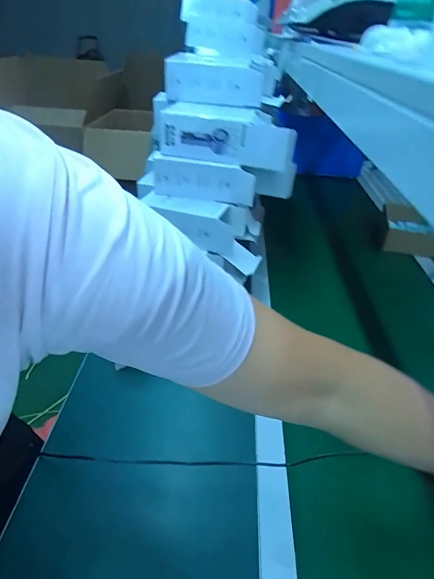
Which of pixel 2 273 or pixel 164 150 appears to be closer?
pixel 2 273

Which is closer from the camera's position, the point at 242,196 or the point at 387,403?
the point at 387,403

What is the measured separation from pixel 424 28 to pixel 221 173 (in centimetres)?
33.6

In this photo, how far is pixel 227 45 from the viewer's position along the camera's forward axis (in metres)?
0.779

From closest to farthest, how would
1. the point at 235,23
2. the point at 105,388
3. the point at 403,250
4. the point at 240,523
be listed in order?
1. the point at 240,523
2. the point at 105,388
3. the point at 235,23
4. the point at 403,250

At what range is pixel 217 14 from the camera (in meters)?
0.775

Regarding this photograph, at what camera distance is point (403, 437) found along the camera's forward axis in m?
0.314

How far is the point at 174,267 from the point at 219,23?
0.817m

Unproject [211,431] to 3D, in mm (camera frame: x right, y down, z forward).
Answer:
(-8, 219, 561)

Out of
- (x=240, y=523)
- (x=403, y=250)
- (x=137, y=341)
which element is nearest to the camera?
(x=137, y=341)

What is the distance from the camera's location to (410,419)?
307 mm

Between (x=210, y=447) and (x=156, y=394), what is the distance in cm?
12.0

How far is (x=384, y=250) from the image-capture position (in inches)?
40.11

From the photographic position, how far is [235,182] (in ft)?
2.106

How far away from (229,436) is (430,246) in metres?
0.727

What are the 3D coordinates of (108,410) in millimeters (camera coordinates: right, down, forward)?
(-173, 193, 578)

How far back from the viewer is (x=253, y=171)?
642 mm

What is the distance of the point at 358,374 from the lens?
0.305 m

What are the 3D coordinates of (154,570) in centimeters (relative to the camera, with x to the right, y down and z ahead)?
(-8.9, 40.0, 51.4)

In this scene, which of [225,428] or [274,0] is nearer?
[225,428]

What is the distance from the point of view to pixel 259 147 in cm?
61.2

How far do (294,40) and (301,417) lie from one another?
2.116 feet

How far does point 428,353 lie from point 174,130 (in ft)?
2.214
